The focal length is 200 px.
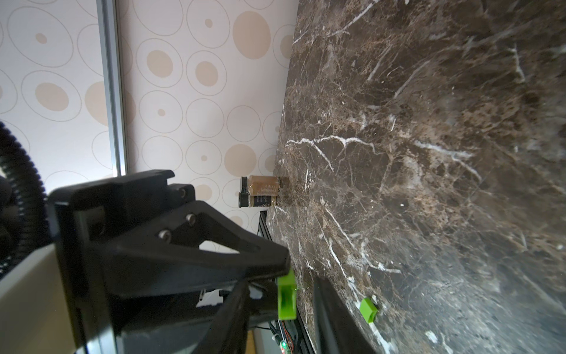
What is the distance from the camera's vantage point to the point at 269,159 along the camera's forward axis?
0.682 metres

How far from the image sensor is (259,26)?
54.0cm

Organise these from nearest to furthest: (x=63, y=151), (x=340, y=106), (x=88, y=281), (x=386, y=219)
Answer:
1. (x=88, y=281)
2. (x=386, y=219)
3. (x=340, y=106)
4. (x=63, y=151)

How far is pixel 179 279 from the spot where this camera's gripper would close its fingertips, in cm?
4.8

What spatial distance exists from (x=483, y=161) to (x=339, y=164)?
17.0 centimetres

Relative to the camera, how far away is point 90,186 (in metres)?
0.093

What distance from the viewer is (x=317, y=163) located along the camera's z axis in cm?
36.4

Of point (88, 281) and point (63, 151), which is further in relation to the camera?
point (63, 151)

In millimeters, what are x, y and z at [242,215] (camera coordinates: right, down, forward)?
(-147, 134, 727)

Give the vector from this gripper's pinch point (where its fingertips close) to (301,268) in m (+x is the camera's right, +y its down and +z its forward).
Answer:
(0.037, 0.125, 0.311)

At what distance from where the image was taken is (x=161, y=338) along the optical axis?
0.093 meters

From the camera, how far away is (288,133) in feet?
1.676

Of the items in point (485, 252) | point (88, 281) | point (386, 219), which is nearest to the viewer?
point (88, 281)

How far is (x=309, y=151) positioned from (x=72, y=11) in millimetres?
578

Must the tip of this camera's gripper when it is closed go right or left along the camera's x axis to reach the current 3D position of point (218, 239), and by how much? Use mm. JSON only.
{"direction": "left", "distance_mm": 43}

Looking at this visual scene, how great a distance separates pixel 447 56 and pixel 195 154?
0.597 metres

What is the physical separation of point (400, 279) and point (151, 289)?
8.40 inches

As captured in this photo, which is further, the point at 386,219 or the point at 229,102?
the point at 229,102

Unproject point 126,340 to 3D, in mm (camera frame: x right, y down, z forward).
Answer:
(-72, 71, 91)

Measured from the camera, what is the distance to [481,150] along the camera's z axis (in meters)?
0.144

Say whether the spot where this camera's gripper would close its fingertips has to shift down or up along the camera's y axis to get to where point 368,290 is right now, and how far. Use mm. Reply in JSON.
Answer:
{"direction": "down", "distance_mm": 77}

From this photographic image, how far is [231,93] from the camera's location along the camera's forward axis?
1.892 ft

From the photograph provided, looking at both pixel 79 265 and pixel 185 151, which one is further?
pixel 185 151

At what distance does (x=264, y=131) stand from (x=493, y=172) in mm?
562

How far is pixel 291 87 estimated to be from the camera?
506 mm

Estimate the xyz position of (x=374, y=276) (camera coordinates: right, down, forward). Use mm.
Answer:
(106, 108, 228)

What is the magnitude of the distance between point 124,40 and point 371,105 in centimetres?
57.4
